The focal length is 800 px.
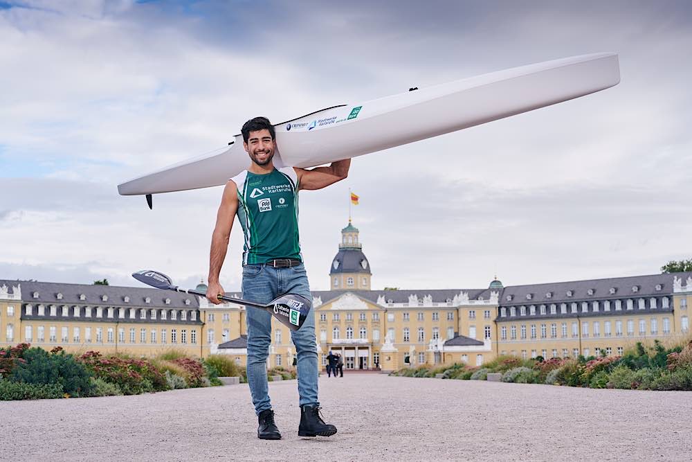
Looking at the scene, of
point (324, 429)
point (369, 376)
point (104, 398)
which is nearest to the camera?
point (324, 429)

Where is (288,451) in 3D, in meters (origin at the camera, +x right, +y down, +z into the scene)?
(-0.38, 1.46, 5.30)

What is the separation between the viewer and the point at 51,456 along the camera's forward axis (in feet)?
17.2

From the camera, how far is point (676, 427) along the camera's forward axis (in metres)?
6.66

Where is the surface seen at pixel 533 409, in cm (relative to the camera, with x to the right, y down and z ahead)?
(217, 207, 926)

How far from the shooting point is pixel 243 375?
25.6 metres

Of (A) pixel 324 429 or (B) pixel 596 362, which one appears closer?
(A) pixel 324 429

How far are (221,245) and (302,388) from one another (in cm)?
129

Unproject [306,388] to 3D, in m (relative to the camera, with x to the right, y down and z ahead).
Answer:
(-0.30, 1.20, 6.05)

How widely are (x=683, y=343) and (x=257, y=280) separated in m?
13.1

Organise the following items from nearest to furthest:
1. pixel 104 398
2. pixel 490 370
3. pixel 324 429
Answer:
pixel 324 429
pixel 104 398
pixel 490 370

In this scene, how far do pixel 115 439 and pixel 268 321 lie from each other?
152 cm

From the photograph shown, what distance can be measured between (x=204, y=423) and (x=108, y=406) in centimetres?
348

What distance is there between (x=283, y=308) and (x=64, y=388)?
879cm

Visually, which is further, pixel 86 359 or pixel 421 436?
pixel 86 359

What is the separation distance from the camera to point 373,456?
499cm

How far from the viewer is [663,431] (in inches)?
249

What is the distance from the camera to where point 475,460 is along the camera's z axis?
4797 millimetres

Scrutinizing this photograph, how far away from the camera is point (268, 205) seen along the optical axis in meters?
6.20

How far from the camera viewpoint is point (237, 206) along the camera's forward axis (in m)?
6.38

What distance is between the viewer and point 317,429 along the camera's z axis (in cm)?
595

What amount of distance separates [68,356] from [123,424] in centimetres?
760

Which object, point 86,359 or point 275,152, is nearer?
point 275,152
